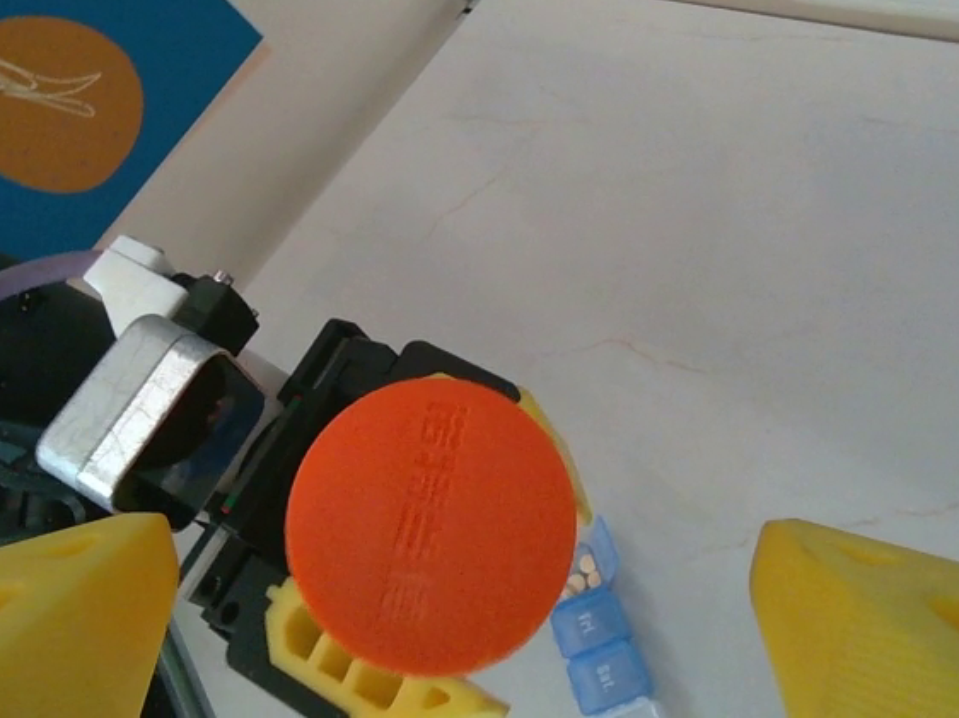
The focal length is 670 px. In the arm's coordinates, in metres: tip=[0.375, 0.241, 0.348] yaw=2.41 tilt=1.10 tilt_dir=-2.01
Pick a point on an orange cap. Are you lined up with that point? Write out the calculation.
Orange cap: at (432, 505)
Going straight down, the gripper lands at: (518, 570)
Gap right in the picture ≈ -0.012 m
Gap up in the picture ≈ 0.011 m
Picture right, in the arm's axes = (cos(yaw), sin(yaw)) = (cos(2.41), sin(2.41)) = (-0.744, 0.668)
Picture up, in the arm's axes = (-sin(yaw), cos(yaw)) = (-0.668, -0.744)
Move = gap right * picture right + gap up * picture up = -0.012 * (-0.744, 0.668) + 0.011 * (-0.668, -0.744) = (0.002, -0.016) m
Target = tip + move = (0.375, 0.241) + (0.002, -0.016) = (0.377, 0.225) m
Distance to move = sqrt(0.002^2 + (-0.016)^2) = 0.016 m
Lined up (within 0.02 m)? 0.016 < 0.02, so yes
